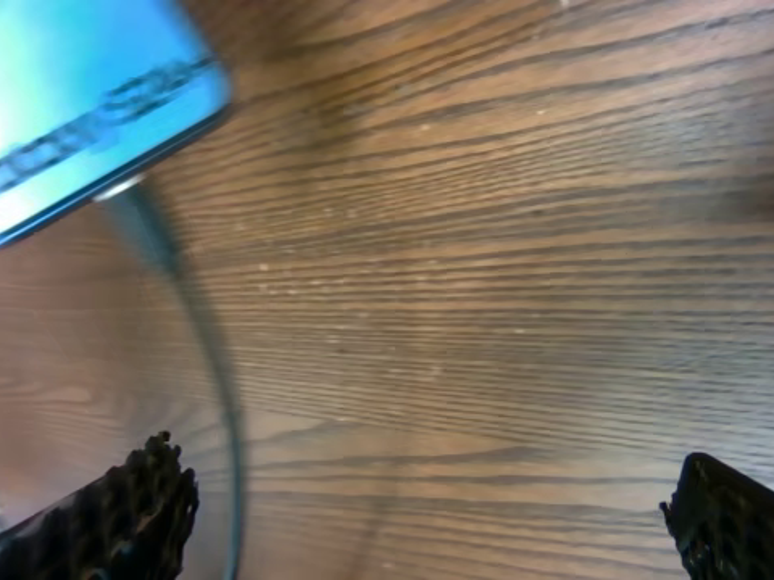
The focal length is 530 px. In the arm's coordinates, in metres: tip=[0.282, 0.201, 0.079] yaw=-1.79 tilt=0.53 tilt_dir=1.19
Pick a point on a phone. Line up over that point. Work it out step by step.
Phone: at (83, 86)
Going straight down, the gripper lands at: (583, 315)
Offset right in the picture ~ -0.105 m
Offset up in the picture ~ 0.068 m
Picture right, in the arm's axes = (cos(yaw), sin(yaw)) = (cos(-1.79), sin(-1.79)) = (-0.217, -0.976)
Picture up, in the arm's axes = (-sin(yaw), cos(yaw)) = (0.976, -0.217)
Move = offset right * picture right + offset up * picture up = -0.105 * (-0.217, -0.976) + 0.068 * (0.976, -0.217) = (0.089, 0.088) m
New position = tip + move = (0.282, 0.201) + (0.089, 0.088) = (0.371, 0.289) m
Length of the move = sqrt(0.089**2 + 0.088**2) = 0.125 m
Already lined up (within 0.02 m)? 0.125 >= 0.02, so no
